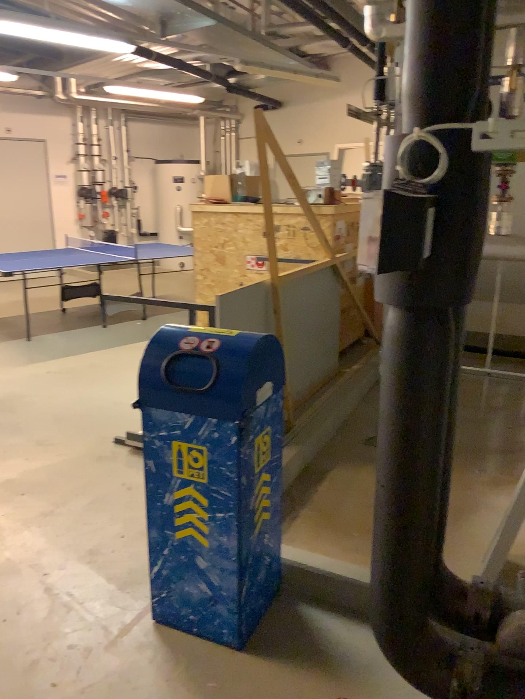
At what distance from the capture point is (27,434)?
3668 millimetres

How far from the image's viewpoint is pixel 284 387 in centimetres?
422

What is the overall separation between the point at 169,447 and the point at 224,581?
0.49m

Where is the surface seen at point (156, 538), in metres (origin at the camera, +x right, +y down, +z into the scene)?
(-0.37, 0.69, 2.03)

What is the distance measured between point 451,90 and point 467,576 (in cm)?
178

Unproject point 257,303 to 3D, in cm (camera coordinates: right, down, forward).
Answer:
(-3, -24, 355)

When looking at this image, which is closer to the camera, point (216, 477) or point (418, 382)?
point (418, 382)

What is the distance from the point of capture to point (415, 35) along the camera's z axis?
3.61 ft

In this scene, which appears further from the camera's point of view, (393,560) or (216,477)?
(216,477)

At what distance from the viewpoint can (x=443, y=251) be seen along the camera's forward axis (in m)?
1.22

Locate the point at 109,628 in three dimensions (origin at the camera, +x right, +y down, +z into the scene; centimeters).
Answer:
(-54, 102, 207)

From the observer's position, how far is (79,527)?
2.67 meters

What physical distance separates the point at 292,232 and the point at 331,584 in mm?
2852

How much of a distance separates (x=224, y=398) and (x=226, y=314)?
5.37 feet

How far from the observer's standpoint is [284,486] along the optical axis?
121 inches

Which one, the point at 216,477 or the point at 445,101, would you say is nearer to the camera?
the point at 445,101

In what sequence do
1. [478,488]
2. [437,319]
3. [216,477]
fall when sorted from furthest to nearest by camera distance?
[478,488]
[216,477]
[437,319]

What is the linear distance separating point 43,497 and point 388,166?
99.0 inches

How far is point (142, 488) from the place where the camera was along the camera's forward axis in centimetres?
291

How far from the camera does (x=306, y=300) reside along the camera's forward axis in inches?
165

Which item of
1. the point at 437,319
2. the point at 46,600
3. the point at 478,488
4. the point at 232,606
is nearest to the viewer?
the point at 437,319

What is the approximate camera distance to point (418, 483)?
1366 millimetres

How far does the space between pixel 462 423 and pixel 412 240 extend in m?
3.04
